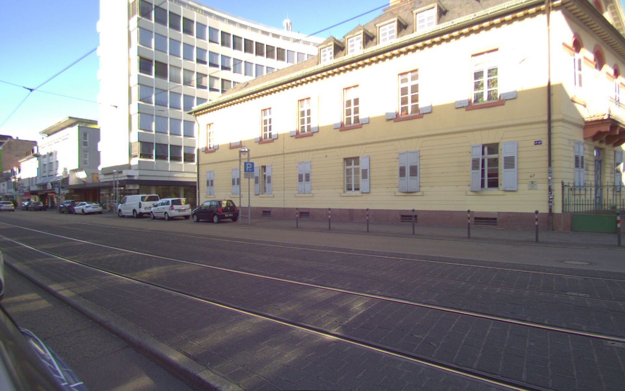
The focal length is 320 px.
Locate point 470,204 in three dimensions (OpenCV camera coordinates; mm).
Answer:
(7386, 428, 14701)

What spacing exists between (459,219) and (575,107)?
638cm

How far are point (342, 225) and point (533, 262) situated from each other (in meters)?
10.4

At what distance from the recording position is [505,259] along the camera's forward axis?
7.60 m

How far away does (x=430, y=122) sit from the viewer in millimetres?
15846

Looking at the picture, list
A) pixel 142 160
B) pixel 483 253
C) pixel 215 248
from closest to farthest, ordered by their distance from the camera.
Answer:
pixel 483 253, pixel 215 248, pixel 142 160

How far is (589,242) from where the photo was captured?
9.97 meters

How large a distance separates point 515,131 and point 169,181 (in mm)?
36927

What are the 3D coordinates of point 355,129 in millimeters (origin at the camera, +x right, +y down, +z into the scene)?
(2715, -3572, 18529)

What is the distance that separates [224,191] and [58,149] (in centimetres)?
5035

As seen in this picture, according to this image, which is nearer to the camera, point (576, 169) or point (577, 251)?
point (577, 251)

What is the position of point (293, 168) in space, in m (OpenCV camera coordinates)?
(-0.91, -1.66, 21.57)

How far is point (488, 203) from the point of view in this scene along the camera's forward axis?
562 inches

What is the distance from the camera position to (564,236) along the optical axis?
1134cm

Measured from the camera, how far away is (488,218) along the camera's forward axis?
14425 millimetres

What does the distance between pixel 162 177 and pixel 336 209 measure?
2795cm

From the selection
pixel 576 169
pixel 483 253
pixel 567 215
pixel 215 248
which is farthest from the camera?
pixel 576 169

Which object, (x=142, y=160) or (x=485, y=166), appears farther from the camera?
(x=142, y=160)

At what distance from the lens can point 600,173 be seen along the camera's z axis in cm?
1567

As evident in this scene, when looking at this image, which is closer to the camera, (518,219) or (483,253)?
(483,253)

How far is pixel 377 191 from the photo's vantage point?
1768 cm

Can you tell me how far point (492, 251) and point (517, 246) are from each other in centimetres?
184

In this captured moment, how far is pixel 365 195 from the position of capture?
18137 mm
